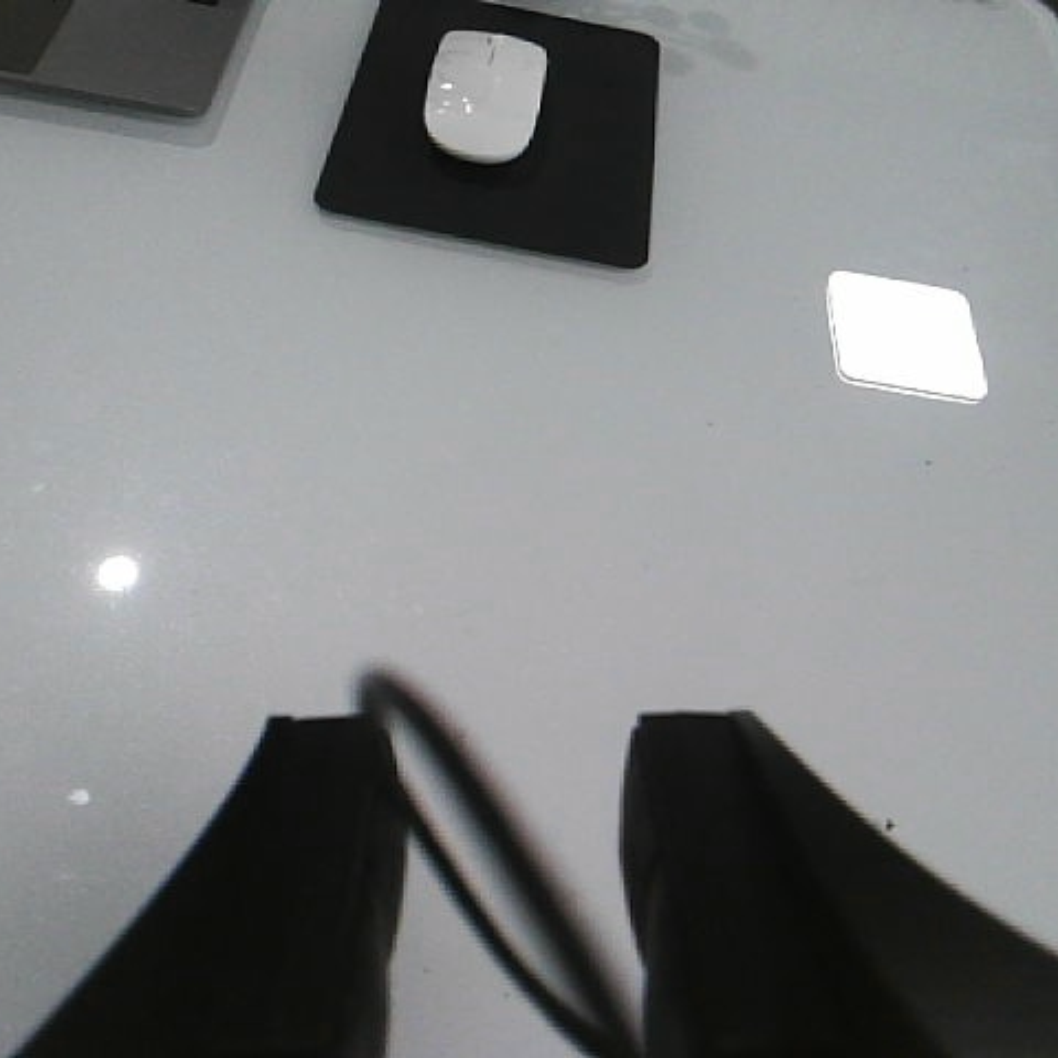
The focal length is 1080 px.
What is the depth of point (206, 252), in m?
0.49
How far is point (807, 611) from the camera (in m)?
0.42
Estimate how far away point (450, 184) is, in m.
0.54
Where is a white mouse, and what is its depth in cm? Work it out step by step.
Location: (486, 95)
Edges: (428, 86), (539, 108)
Size in pixels = sqrt((539 - 428)^2 + (108 - 86)^2) = 113 px
Actual size: about 5.7 cm
Distance = focal length * actual size / size in pixels = 1080 * 5.7 / 113 = 54.5 cm
